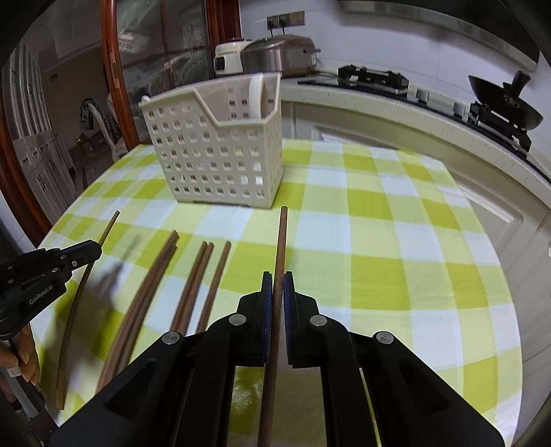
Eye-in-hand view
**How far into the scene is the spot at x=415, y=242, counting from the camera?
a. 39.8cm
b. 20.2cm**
b. 20.2cm

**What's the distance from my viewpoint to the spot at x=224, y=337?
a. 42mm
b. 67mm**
b. 67mm

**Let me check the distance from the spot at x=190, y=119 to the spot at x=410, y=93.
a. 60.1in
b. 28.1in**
b. 28.1in

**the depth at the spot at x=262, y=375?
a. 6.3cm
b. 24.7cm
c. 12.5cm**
c. 12.5cm

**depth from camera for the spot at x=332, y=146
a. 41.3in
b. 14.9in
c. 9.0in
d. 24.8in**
b. 14.9in

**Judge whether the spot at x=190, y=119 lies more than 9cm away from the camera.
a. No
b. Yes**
b. Yes

